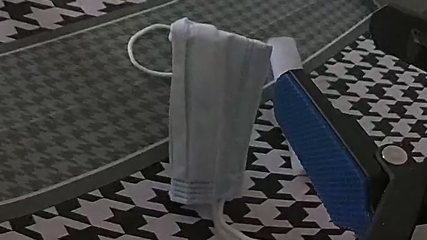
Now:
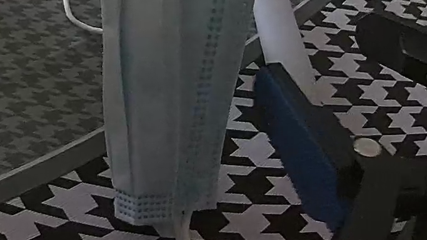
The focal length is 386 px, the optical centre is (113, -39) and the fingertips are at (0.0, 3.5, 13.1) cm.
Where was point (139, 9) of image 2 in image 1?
[197, 54]
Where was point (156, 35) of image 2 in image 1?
[209, 72]
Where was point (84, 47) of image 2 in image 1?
[145, 85]
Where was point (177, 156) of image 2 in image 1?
[218, 157]
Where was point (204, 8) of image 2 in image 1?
[239, 56]
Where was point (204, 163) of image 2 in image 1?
[235, 165]
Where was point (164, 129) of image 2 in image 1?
[211, 137]
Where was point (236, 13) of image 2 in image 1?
[260, 61]
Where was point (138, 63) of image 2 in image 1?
[196, 91]
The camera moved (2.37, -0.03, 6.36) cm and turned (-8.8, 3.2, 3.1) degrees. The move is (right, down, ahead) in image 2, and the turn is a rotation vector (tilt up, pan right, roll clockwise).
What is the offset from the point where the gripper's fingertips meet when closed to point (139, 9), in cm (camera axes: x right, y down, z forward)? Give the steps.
In image 1: (197, 54)
Lens distortion: too large to triangulate
Estimated depth: about 11.7 cm
Right of the camera = (x - centre x) * depth / focal length = (139 - 113) * 11.7 / 386 = 0.8 cm
Down from the camera = (y - centre y) * depth / focal length = (9 - (-39)) * 11.7 / 386 = 1.5 cm
Offset = (right, down, depth) - fingertips = (0.8, 1.5, 11.7) - (0.0, 3.5, 13.1) = (0.8, -2.0, -1.4) cm
Between the fingers? no
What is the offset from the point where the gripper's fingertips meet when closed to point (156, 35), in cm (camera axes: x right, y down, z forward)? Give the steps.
In image 1: (209, 72)
Lens distortion: too large to triangulate
Estimated depth: about 11.5 cm
Right of the camera = (x - centre x) * depth / focal length = (156 - 113) * 11.5 / 386 = 1.3 cm
Down from the camera = (y - centre y) * depth / focal length = (35 - (-39)) * 11.5 / 386 = 2.2 cm
Offset = (right, down, depth) - fingertips = (1.3, 2.2, 11.5) - (0.0, 3.5, 13.1) = (1.3, -1.3, -1.6) cm
Between the fingers? maybe
